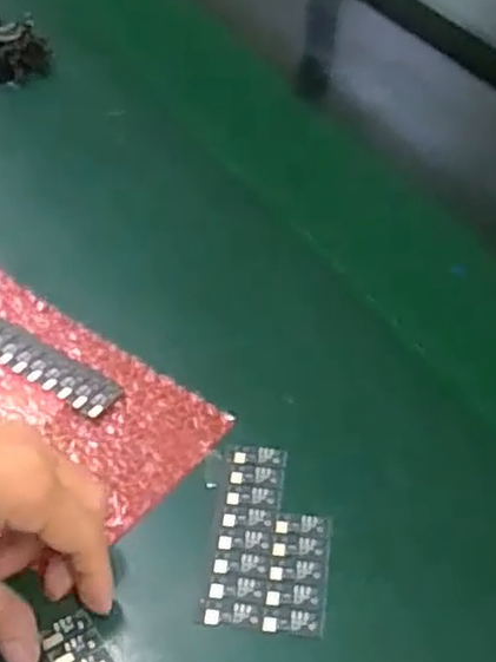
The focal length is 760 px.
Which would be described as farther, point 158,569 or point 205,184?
point 205,184

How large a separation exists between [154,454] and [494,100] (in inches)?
19.91

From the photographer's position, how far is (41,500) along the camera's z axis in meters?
0.27

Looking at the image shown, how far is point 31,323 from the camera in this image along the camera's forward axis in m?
0.43

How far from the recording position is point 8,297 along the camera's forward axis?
44.5cm

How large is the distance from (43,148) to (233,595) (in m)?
0.52

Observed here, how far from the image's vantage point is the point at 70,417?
0.39 m

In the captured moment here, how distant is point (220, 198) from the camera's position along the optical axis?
2.391 ft

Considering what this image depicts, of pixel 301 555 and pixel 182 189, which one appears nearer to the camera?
pixel 301 555

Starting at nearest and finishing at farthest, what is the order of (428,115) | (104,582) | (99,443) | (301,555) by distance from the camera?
(104,582)
(301,555)
(99,443)
(428,115)

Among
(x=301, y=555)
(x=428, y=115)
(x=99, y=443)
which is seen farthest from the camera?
(x=428, y=115)

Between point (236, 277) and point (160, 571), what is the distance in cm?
45.4

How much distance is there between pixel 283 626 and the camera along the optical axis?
31.4 centimetres

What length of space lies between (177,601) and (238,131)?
0.57 meters

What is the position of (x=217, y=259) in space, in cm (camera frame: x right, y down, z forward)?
(-2.9, -6.8, 75.4)

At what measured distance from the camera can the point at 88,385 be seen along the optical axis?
39.7 centimetres

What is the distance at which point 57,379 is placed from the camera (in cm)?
39.8

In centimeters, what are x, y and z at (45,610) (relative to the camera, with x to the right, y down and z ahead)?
(-8.5, 11.7, 31.5)

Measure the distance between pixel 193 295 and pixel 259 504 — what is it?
418 millimetres

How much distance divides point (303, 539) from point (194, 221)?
46.0 cm

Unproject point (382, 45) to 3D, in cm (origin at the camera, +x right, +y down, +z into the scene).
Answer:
(13.7, -28.6, 79.5)

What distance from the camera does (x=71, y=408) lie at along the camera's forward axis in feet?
1.27

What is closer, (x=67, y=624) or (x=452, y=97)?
(x=67, y=624)
